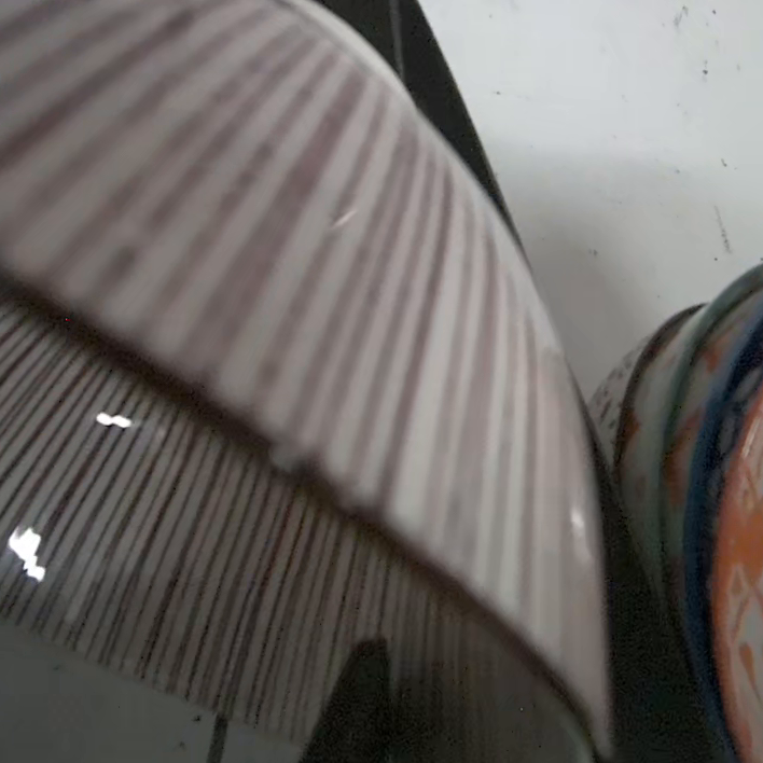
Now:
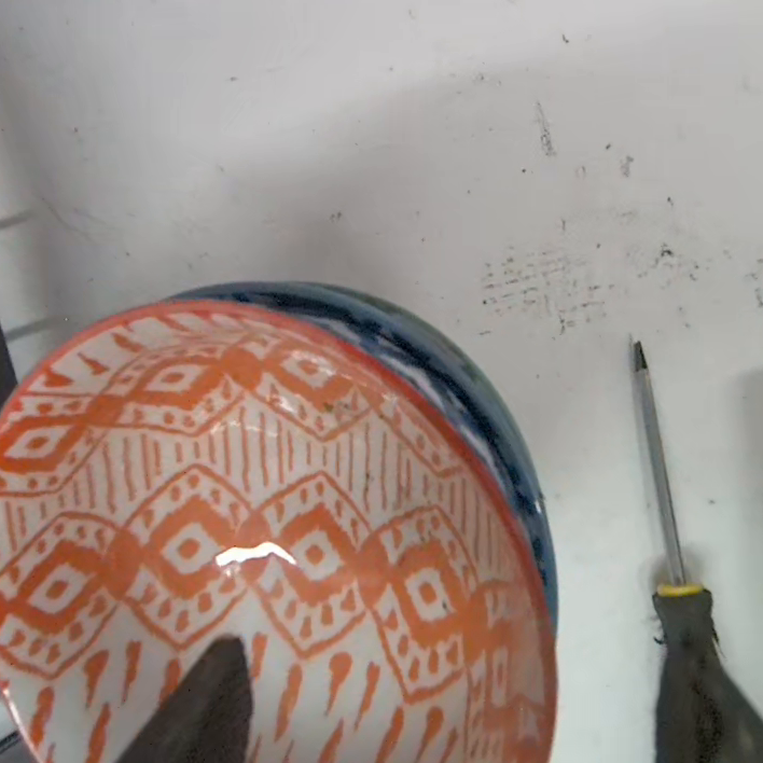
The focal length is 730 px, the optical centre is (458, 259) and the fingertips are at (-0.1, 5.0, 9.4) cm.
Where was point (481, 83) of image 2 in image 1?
[677, 175]
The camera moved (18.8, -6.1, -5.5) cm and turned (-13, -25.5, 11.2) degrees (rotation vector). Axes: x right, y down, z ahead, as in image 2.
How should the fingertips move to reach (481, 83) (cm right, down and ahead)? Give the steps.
In image 1: (677, 175)
Lens distortion: small
Without the rotation = (677, 175) rotated by (13, 25.5, -11.2) degrees = (1104, -154)
Parallax in x = 1104 - 481 = 623 px
Pixels from centre = 1104 - 458 = 646 px
Depth = (focal length * move right - pixels from centre * move ahead) / parallax = (730 * 18.8 - 646 * (-5.5)) / 623 = (13724 - (-3553)) / 623 = 17277 / 623 = 27.7 cm
Right of the camera ~ 0.8 cm
Down from the camera ~ -6.3 cm
Offset = (right, down, depth) - fingertips = (0.8, -6.3, 27.7) - (-0.1, 5.0, 9.4) = (0.9, -11.3, 18.3) cm
If I closed now, would that point be between the fingertips? no
